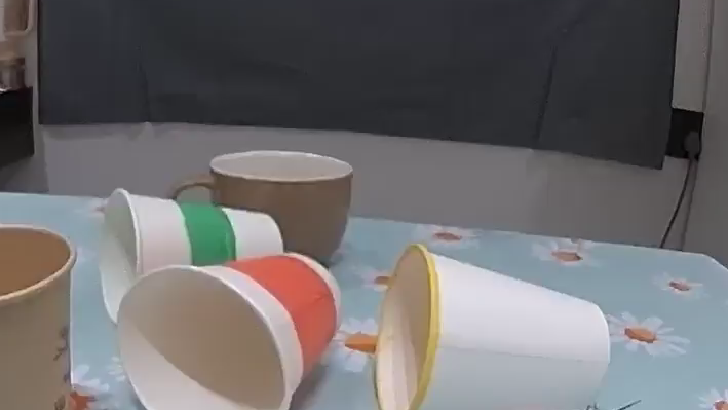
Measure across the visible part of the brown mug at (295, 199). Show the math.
Physical size: about 9.5 cm
Opposite edges: (210, 171), (347, 216)
Size in the image = sqrt((347 - 210)^2 + (216 - 171)^2) = 144 px
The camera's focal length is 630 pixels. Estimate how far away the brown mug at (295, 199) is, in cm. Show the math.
Depth = focal length * physical size / size in the image = 630 * 9.5 / 144 = 41.6 cm
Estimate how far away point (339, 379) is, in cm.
29.9
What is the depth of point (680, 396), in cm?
28.6
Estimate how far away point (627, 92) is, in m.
0.95
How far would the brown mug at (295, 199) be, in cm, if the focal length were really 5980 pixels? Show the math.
Depth = focal length * physical size / size in the image = 5980 * 9.5 / 144 = 394.5 cm
